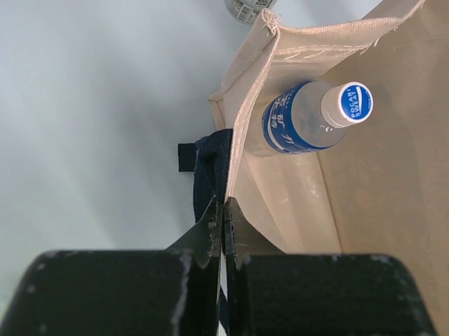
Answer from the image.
1. What's the 3D distance the blue-labelled bottle at pixel (309,118) to the blue label at pixel (356,98)?
38 mm.
2. width of the blue label at pixel (356,98)?
24 mm.
3. what is distance of the blue label at pixel (356,98) to the camera
202 mm.
4. How far does the blue-labelled bottle lie from the point of view of this shot?
226 mm.
